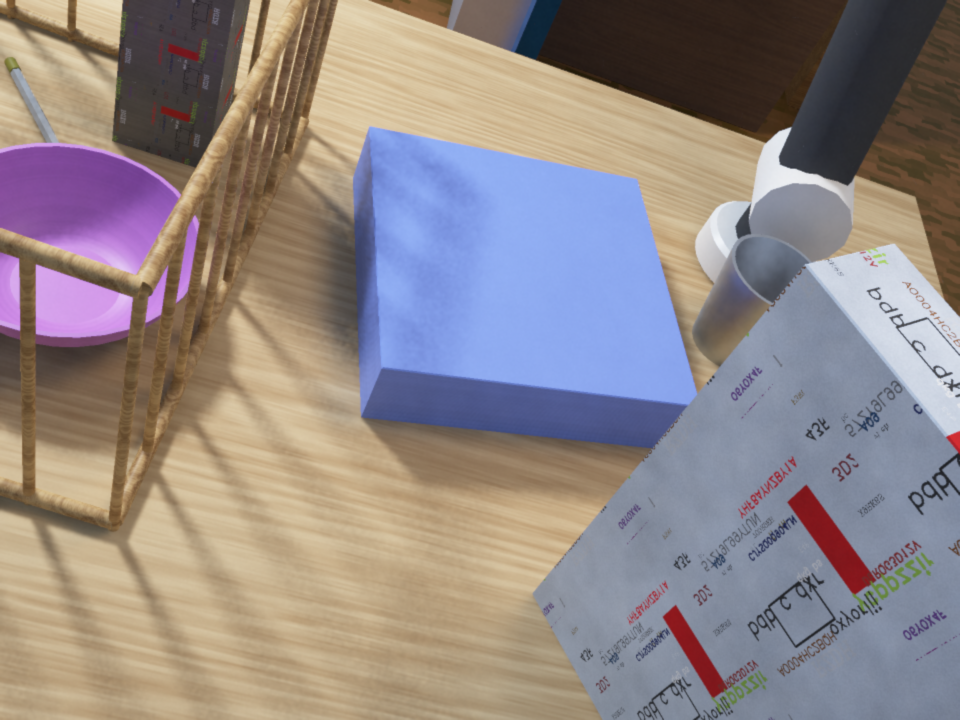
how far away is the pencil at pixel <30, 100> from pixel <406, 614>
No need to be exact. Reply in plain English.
It's about 457 mm.
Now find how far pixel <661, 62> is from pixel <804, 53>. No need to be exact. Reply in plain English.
roughly 292 mm
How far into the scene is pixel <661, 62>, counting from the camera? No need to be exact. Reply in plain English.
2162 mm from the camera.
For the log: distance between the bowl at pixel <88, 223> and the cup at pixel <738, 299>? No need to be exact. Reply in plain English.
That's roughly 460 mm.
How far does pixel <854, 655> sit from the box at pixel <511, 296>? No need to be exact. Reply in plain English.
It comes to 349 mm.
